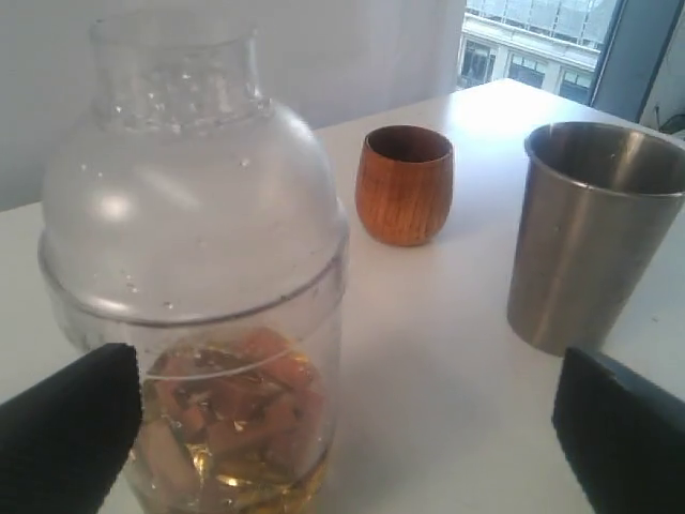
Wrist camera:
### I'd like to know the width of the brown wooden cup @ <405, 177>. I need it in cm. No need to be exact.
7 centimetres

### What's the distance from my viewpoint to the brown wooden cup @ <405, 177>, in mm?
374 millimetres

